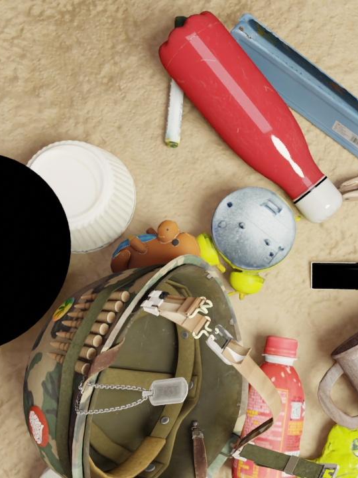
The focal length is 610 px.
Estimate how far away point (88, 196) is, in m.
0.573
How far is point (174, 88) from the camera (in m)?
0.644
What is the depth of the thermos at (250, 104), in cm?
61.7
